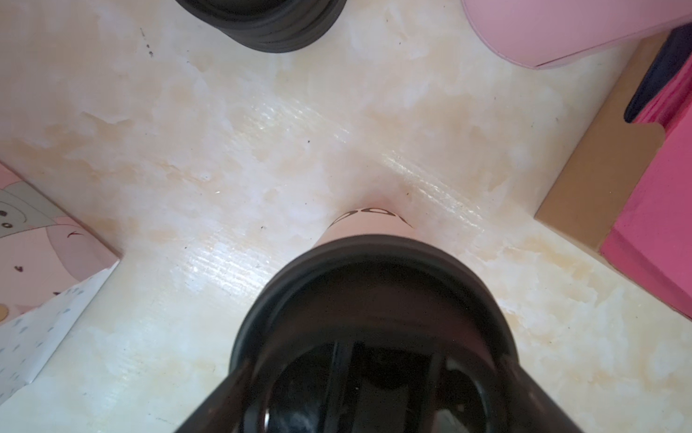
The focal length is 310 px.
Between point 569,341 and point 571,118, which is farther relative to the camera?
point 569,341

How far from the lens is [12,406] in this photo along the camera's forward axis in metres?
0.240

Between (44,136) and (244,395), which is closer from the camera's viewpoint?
(244,395)

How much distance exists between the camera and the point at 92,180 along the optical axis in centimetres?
20.1

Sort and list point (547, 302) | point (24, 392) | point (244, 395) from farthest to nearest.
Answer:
point (24, 392) → point (547, 302) → point (244, 395)

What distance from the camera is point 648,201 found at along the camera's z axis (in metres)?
0.139

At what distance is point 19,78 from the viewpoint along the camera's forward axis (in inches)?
7.42

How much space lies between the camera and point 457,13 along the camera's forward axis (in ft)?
0.554

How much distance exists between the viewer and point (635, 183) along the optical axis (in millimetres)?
137

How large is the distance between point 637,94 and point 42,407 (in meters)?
0.413

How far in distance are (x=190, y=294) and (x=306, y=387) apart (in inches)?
6.16

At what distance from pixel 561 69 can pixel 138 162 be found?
25.8cm

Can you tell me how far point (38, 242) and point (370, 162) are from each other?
182 millimetres

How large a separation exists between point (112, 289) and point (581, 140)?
0.310 metres

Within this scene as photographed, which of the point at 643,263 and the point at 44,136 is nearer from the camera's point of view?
the point at 643,263

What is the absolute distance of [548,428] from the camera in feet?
0.226

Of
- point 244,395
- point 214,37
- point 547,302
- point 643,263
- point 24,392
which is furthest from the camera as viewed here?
point 24,392

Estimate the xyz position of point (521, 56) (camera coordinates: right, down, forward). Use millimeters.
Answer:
(99, -83, 164)

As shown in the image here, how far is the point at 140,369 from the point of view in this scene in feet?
0.757

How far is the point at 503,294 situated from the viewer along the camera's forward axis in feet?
0.684

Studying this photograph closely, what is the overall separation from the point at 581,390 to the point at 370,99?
0.247 meters

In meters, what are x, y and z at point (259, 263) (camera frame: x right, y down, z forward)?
(-0.054, 0.027, 0.209)

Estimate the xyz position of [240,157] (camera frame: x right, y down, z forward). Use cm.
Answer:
(-6.3, -3.3, 19.4)
